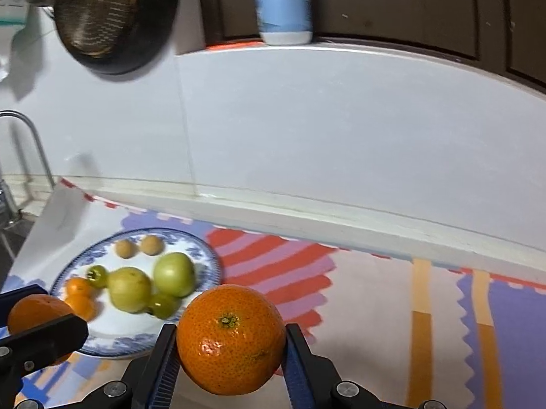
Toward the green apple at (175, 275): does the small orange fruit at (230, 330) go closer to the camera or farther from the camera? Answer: farther
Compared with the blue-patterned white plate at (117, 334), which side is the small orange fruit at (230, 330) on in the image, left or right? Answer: right
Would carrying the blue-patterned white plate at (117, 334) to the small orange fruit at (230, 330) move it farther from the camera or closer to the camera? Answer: closer
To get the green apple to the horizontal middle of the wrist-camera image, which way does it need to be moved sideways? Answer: right
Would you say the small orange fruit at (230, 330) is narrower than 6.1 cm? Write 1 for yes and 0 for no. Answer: 1
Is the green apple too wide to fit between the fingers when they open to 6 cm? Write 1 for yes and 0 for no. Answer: 0
